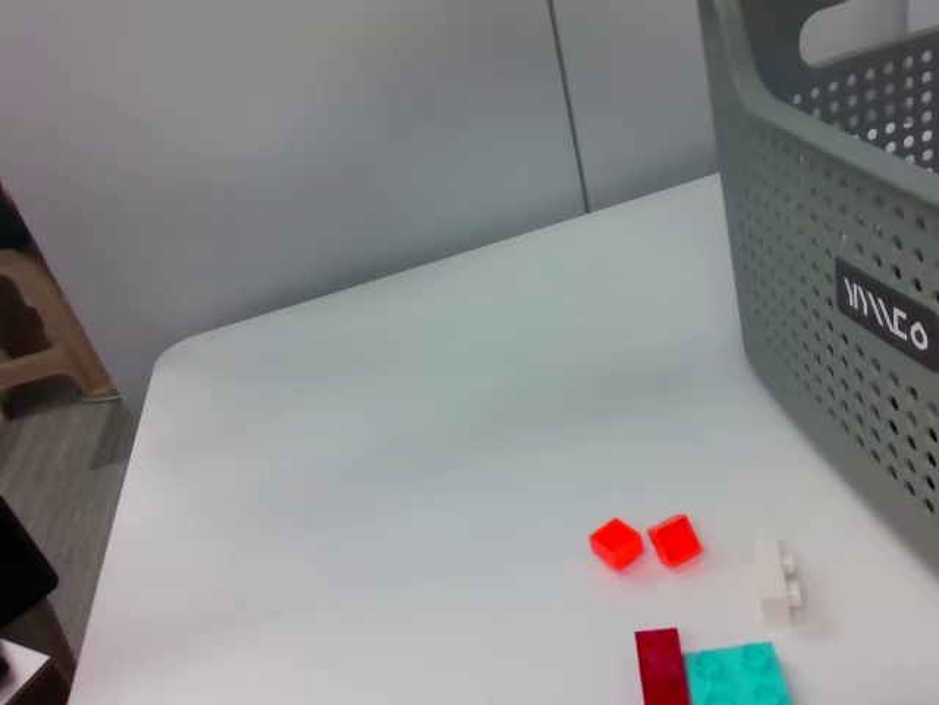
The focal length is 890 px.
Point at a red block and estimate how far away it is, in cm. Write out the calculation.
Position in the image: (618, 542)
Edge pixels: (602, 528), (633, 560)
Size in the image = √((633 - 602)² + (560 - 528)²) = 45 px
Actual size ≈ 1.8 cm
Depth = focal length · actual size / size in the image = 890 · 1.8 / 45 = 35.6 cm
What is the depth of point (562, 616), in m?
0.36
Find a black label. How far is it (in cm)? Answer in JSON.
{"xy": [898, 319], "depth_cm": 29.0}
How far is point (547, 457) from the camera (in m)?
0.45
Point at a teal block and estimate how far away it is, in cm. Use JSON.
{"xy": [741, 674], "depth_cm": 30.5}
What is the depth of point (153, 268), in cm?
66.6
